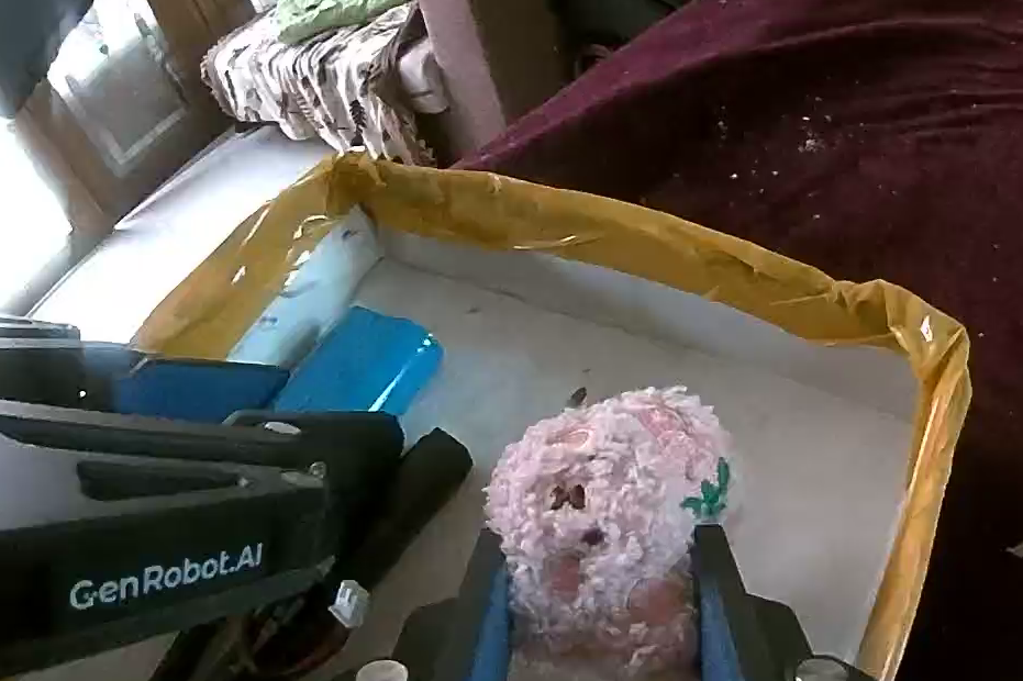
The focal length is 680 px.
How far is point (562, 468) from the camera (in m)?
0.115
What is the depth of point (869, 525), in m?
0.130
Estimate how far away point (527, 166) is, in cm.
23.2
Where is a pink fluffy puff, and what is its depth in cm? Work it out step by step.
Location: (597, 498)
Endpoints: (486, 510), (689, 545)
Size in pixels = √((689 − 486)² + (545 − 510)²) = 206 px
Actual size ≈ 3.6 cm
Depth = focal length × actual size / size in pixels = 680 × 3.6 / 206 = 11.9 cm
